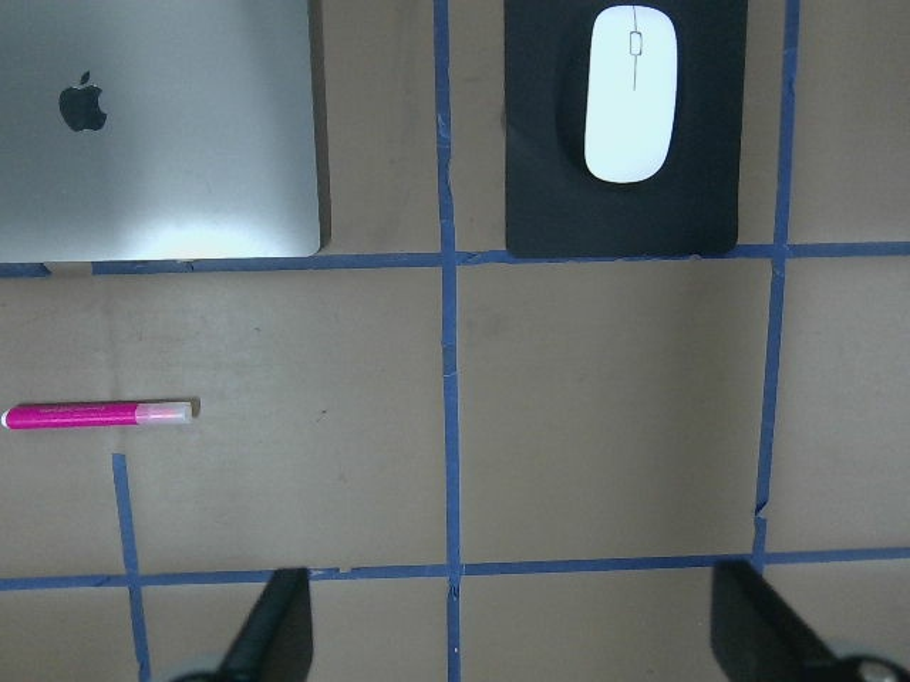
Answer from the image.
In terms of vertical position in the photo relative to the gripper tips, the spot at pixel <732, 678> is further down.
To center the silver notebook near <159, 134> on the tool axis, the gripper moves 213 millimetres to the left and 170 millimetres up.
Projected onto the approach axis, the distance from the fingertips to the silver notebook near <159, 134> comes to 297 millimetres.
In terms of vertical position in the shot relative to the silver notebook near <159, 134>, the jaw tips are further down.
